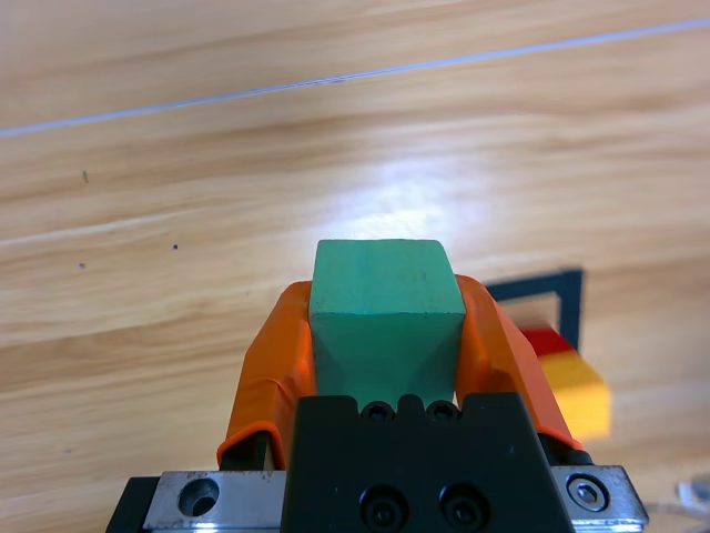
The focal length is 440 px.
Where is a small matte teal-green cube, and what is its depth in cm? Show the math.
Pixel: (388, 310)
Edge pixels: (311, 324), (462, 324)
Span in pixels = 462 - 311 = 151 px
True span ≈ 4.0 cm
Distance = focal length * true span / span in pixels = 440 * 4.0 / 151 = 11.7 cm
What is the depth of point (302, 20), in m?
0.256
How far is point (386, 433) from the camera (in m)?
0.074
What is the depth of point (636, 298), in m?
0.339
